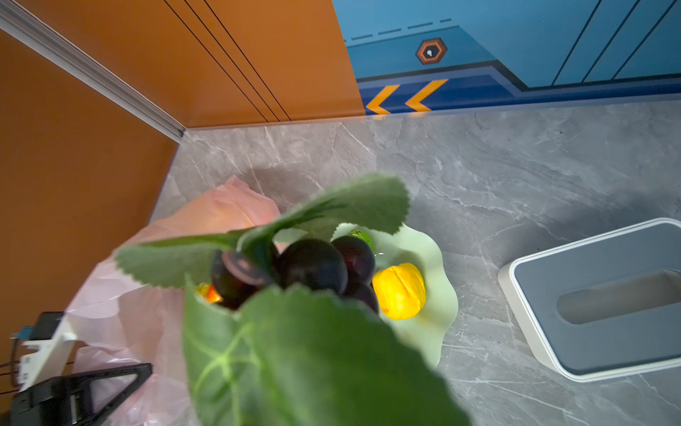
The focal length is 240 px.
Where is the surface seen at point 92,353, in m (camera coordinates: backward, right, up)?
(-0.327, -0.329, -0.189)

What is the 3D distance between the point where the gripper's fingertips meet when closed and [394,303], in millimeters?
254

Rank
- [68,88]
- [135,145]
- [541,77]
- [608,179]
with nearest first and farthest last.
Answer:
[608,179] → [541,77] → [68,88] → [135,145]

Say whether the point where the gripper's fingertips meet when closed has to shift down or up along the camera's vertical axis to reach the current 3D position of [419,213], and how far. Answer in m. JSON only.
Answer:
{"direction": "up", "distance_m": 0.040}

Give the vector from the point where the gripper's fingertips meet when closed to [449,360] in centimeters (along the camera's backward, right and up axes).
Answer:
(-24.3, 16.6, -15.3)

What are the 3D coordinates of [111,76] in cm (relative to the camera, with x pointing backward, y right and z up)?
(-59.2, -54.8, 30.2)

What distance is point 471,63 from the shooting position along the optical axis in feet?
1.273

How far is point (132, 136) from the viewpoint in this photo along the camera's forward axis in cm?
67.0

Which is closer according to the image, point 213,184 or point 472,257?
point 472,257

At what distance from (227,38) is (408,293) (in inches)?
20.01

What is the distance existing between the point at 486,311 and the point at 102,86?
0.931m

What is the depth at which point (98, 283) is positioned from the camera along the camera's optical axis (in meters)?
0.267

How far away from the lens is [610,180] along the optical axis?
33.9 cm

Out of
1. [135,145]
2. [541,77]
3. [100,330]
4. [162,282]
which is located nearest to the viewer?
[162,282]

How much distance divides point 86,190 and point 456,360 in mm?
855

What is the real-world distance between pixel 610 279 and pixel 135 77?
0.933 m

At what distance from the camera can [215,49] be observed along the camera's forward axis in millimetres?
467

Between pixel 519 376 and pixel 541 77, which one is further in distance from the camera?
pixel 541 77

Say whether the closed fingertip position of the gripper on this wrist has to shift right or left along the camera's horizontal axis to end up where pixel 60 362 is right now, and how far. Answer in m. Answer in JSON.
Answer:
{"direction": "left", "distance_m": 0.351}

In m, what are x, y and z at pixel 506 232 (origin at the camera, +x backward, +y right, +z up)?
(-0.363, 0.264, -0.037)

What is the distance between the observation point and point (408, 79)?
0.441 metres

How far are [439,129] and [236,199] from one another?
0.402 meters

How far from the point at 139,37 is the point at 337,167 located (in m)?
0.461

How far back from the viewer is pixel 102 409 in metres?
0.308

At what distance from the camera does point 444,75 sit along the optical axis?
419 mm

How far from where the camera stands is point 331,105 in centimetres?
55.0
